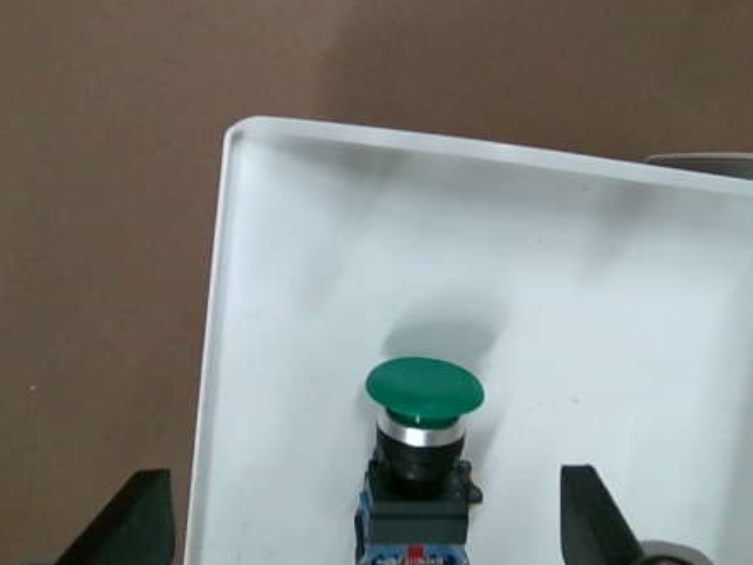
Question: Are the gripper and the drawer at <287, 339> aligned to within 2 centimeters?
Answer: no

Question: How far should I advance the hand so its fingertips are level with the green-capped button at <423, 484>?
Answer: 4.5 centimeters more.

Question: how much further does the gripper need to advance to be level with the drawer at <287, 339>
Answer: Approximately 6.2 centimeters.

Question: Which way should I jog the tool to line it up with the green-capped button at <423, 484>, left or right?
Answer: Looks like right.

